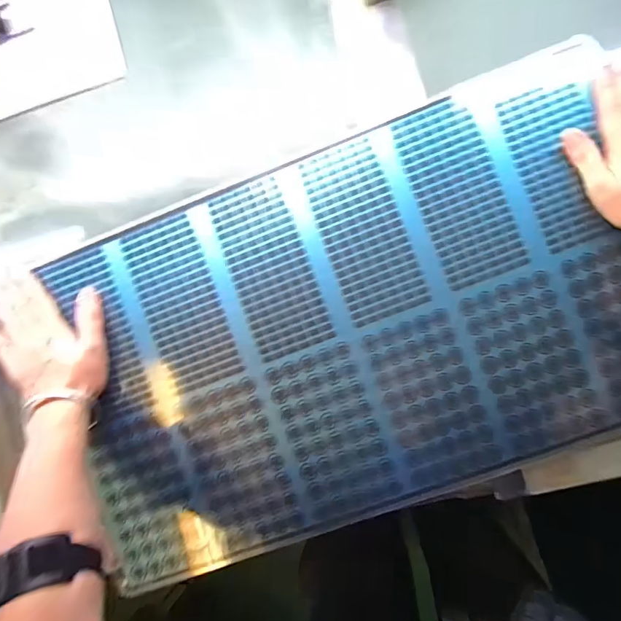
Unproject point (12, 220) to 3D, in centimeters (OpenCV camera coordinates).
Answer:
(-32.5, -9.9, 50.8)

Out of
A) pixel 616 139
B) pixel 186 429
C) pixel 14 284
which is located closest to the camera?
pixel 616 139

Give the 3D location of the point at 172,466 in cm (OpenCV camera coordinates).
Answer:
(-13.9, 16.2, 44.9)

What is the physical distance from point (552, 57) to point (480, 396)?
0.334 meters

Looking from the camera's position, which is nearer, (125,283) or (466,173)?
(466,173)

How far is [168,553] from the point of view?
1.473 ft

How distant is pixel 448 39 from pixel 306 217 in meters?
0.354

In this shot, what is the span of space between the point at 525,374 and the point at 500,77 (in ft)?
0.944

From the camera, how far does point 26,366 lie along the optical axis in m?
0.455

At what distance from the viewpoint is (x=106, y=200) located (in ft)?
1.850

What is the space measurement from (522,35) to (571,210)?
0.299 m

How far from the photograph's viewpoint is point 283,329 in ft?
1.369

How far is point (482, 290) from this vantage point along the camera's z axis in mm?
375

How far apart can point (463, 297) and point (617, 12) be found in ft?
1.306

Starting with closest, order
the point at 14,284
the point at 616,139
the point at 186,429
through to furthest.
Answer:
the point at 616,139, the point at 186,429, the point at 14,284

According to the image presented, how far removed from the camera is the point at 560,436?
35.6 cm

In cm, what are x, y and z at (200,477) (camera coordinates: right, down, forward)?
(-10.9, 17.1, 43.7)

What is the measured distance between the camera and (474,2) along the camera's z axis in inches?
20.20

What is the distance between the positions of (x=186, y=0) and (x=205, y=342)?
349mm

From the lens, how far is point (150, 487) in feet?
1.487

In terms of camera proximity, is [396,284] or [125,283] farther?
[125,283]

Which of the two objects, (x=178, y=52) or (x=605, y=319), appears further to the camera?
(x=178, y=52)

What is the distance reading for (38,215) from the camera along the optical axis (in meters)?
0.526
